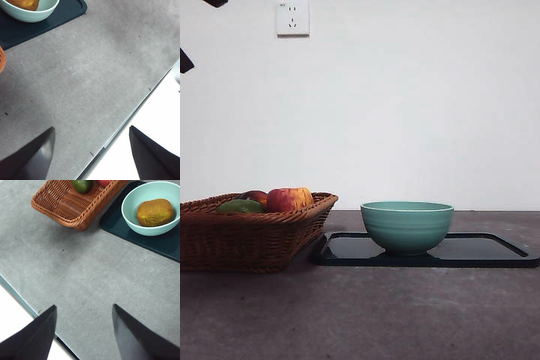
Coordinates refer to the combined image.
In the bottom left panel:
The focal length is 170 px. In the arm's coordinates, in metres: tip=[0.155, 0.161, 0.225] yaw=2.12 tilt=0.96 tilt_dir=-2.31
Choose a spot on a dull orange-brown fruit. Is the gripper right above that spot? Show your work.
Dull orange-brown fruit: at (155, 212)
Where the gripper would land: (127, 345)
Error right in the image ~ 0.090 m
Error up in the image ~ 0.226 m
Image right, in the arm's axes = (cos(yaw), sin(yaw)) = (cos(2.12), sin(2.12)) = (-0.522, 0.853)
Image up, in the arm's axes = (-sin(yaw), cos(yaw)) = (-0.853, -0.522)
Move = error right * image right + error up * image up = 0.090 * (-0.522, 0.853) + 0.226 * (-0.853, -0.522) = (-0.240, -0.041) m
Target = tip + move = (0.155, 0.161) + (-0.240, -0.041) = (-0.085, 0.120) m
Distance to move = sqrt((-0.240)**2 + (-0.041)**2) = 0.243 m
Lined up (within 0.02 m)? 0.243 >= 0.02, so no
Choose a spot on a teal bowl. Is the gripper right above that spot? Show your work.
Teal bowl: at (152, 230)
Where the gripper would land: (127, 345)
Error right in the image ~ 0.076 m
Error up in the image ~ 0.186 m
Image right, in the arm's axes = (cos(yaw), sin(yaw)) = (cos(2.12), sin(2.12)) = (-0.522, 0.853)
Image up, in the arm's axes = (-sin(yaw), cos(yaw)) = (-0.853, -0.522)
Move = error right * image right + error up * image up = 0.076 * (-0.522, 0.853) + 0.186 * (-0.853, -0.522) = (-0.198, -0.032) m
Target = tip + move = (0.155, 0.161) + (-0.198, -0.032) = (-0.043, 0.129) m
Distance to move = sqrt((-0.198)**2 + (-0.032)**2) = 0.201 m
Lined up (within 0.02 m)? 0.201 >= 0.02, so no
